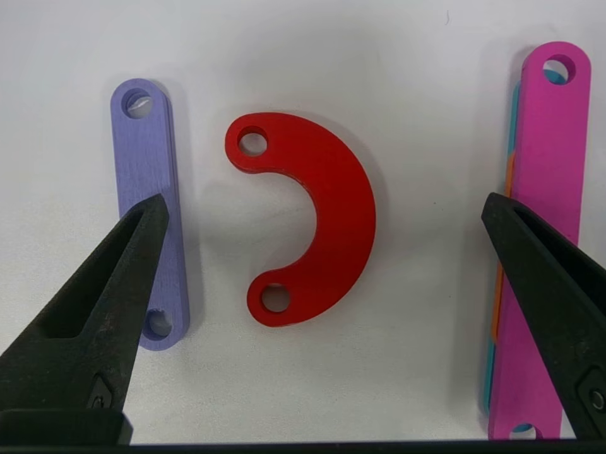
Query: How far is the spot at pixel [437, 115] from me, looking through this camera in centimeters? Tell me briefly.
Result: Looks like 13.8 cm.
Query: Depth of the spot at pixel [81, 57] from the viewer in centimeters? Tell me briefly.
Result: Approximately 14.2 cm.
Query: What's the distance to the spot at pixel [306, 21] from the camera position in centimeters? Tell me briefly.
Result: 14.1 cm or so.
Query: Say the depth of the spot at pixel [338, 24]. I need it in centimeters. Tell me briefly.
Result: Estimated at 14.0 cm.
